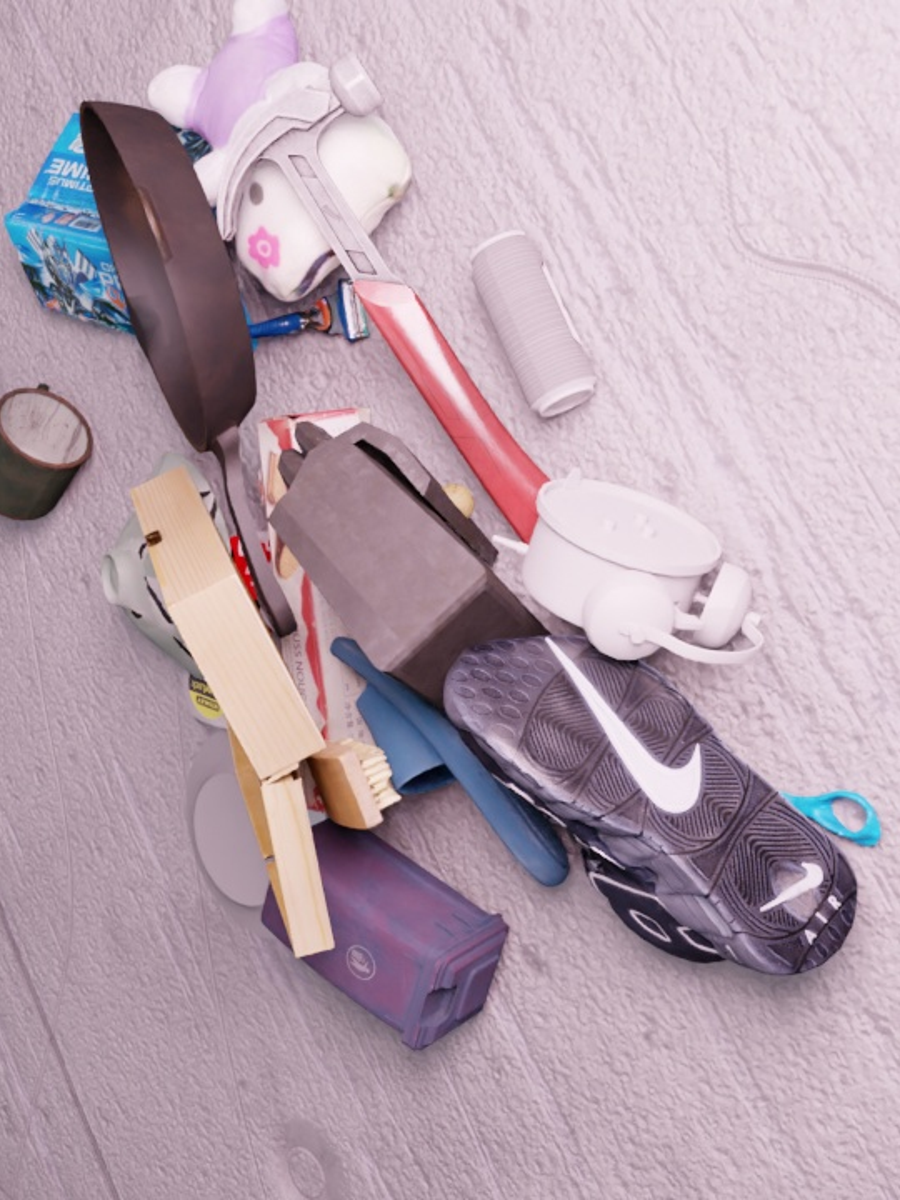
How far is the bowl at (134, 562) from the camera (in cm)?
116.6
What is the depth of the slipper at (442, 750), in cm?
99.1
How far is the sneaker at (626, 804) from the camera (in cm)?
87.5
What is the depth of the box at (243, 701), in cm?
99.6
